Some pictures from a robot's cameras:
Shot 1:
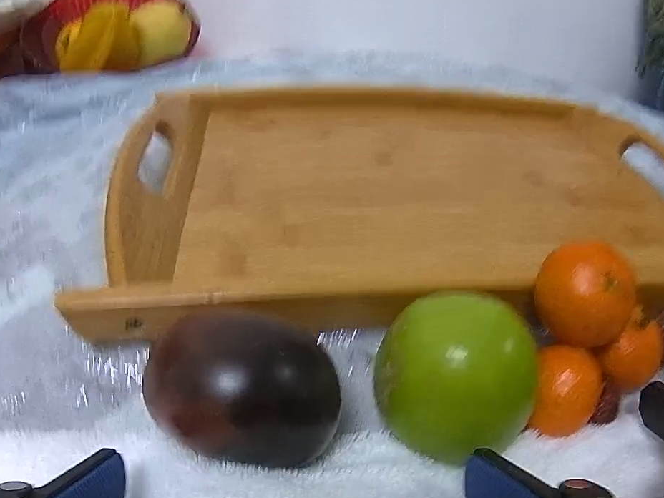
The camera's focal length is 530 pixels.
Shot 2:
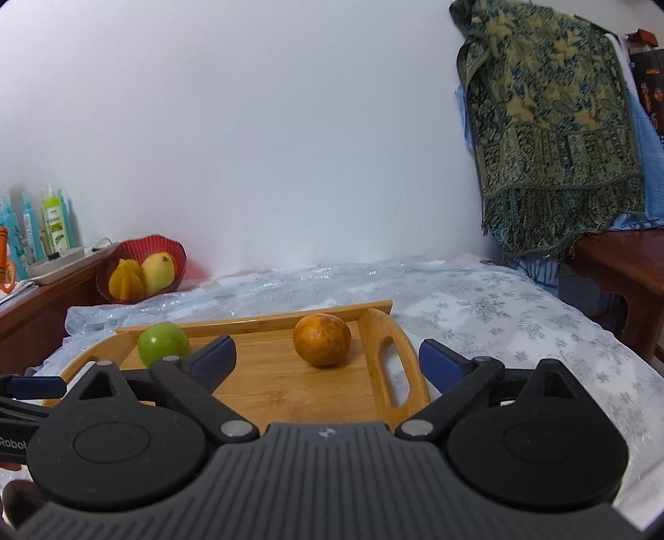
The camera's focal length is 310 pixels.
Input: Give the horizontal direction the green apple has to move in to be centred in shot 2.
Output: Right.
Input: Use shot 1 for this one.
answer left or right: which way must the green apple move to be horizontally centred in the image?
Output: Left.
